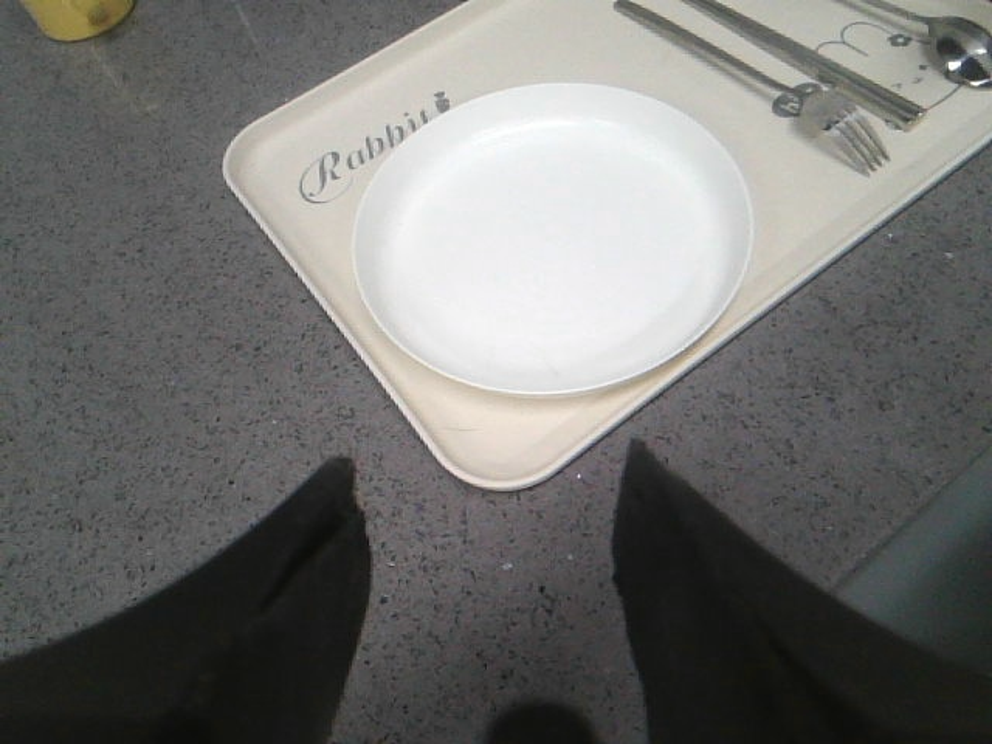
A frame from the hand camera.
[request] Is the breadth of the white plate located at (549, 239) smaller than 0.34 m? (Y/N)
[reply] Y
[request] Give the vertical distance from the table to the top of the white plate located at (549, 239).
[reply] approximately 0.017 m
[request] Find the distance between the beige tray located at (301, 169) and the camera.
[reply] approximately 0.415 m
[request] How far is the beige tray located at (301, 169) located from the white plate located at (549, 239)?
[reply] approximately 0.148 m
